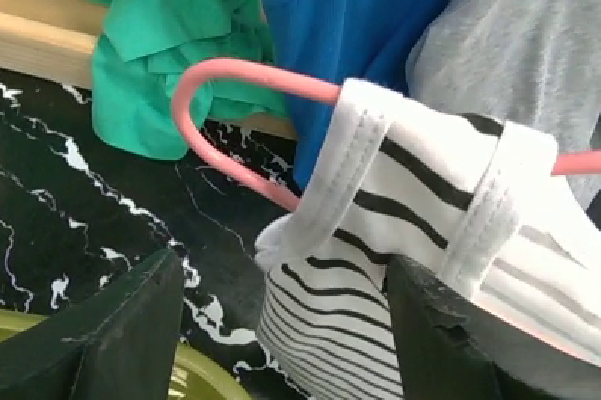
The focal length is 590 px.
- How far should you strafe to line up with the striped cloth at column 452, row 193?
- Right by 3.4 cm
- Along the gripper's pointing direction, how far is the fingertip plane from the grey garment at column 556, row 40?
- Roughly 27.0 cm
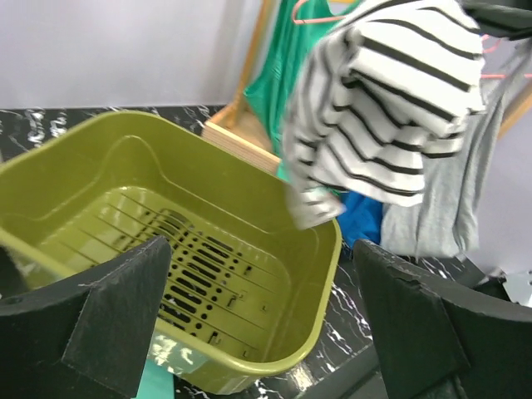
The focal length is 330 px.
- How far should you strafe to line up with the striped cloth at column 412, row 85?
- Right by 9.1 cm
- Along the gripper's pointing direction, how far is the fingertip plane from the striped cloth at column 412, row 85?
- Roughly 10.3 cm
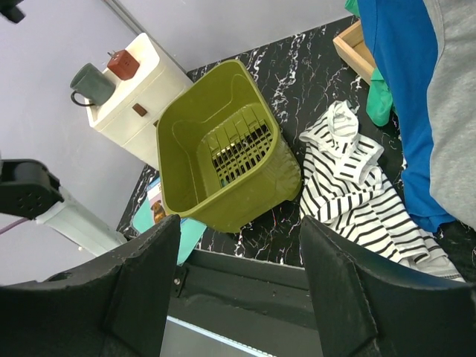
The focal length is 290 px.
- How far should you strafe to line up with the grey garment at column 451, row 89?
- Right by 25.5 cm
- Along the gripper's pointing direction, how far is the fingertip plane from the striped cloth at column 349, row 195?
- Roughly 22.9 cm
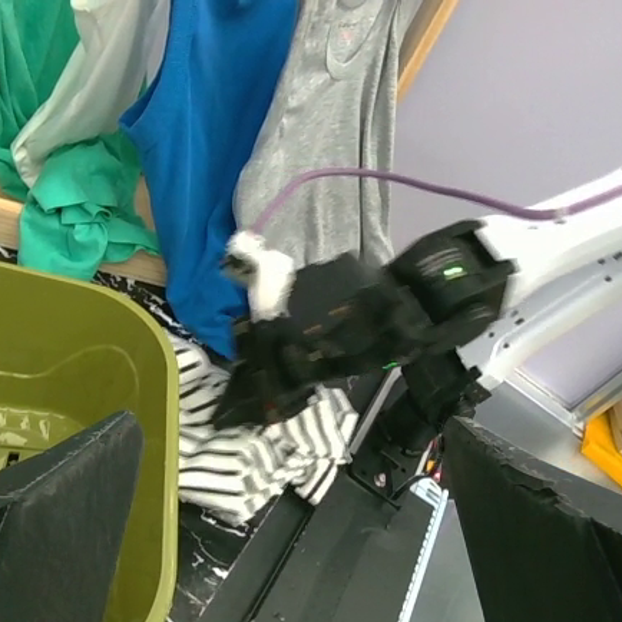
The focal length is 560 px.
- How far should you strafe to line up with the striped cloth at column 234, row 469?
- Left by 6.3 cm
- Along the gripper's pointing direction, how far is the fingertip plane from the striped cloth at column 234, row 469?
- Roughly 17.5 cm
